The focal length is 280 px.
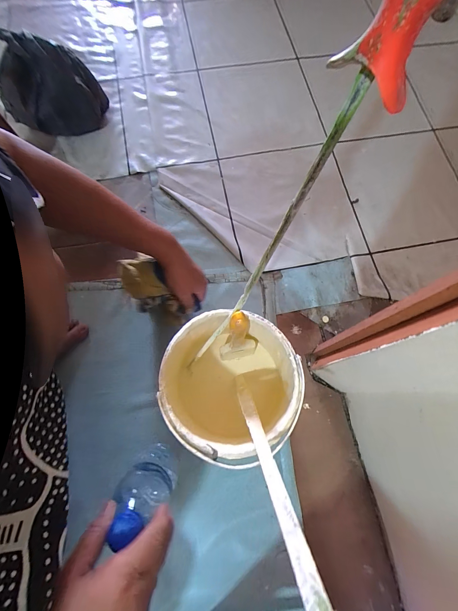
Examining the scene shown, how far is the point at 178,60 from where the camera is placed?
730mm

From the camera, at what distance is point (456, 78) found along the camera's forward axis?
2.451 ft

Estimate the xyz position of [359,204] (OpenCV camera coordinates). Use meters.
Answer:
(0.306, -0.236, 0.647)

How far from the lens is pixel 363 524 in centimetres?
46.0

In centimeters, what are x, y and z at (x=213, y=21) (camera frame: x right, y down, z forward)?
(-4.0, -74.7, 74.0)

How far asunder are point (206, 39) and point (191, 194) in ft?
1.59

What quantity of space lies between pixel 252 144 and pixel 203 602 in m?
0.90

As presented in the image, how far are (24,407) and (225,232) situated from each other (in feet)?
1.62

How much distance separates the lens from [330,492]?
46.4cm

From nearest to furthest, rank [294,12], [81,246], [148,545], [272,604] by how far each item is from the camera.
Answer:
[148,545] → [272,604] → [81,246] → [294,12]

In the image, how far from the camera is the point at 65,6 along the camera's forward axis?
0.69 m

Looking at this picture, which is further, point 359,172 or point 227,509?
point 359,172

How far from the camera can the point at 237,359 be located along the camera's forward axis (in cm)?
49.4

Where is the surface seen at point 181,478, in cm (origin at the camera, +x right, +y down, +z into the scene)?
(-8.2, 30.2, 47.8)

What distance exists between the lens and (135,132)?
0.68 meters

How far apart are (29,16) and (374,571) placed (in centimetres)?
139.6

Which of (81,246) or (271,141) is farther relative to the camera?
(271,141)

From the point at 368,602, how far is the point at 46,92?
3.695 feet

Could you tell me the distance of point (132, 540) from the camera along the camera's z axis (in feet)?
0.79

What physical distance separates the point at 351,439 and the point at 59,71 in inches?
37.30

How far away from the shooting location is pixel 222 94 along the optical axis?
0.71 m

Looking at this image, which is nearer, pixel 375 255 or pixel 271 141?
pixel 375 255

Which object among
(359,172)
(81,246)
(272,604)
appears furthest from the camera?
(359,172)
